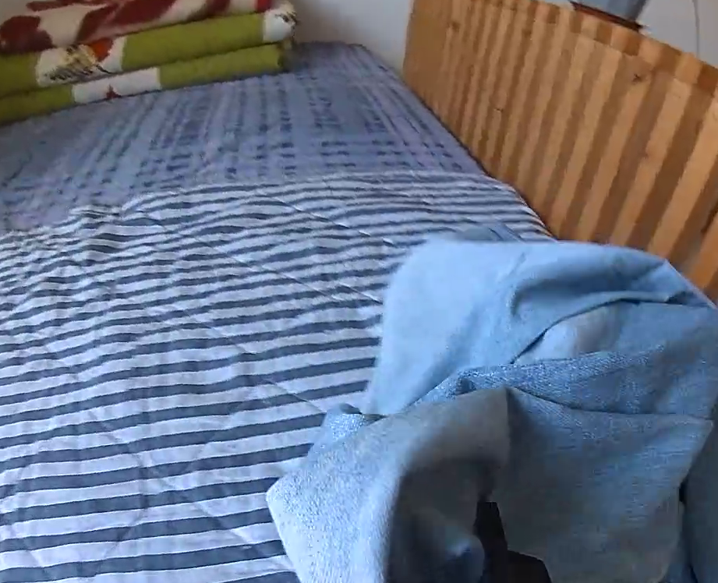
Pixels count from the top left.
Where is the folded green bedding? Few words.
on the far left end of the bed

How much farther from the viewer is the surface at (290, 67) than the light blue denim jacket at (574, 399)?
104.0 centimeters

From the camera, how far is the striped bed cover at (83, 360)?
35.2 centimeters

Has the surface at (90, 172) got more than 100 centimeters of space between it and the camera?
No

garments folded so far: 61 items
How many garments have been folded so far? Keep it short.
61 items

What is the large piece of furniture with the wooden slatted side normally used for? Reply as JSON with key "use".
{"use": "sleeping"}

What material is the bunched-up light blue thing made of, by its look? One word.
denim

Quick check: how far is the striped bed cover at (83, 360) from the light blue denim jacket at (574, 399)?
37.1 centimeters

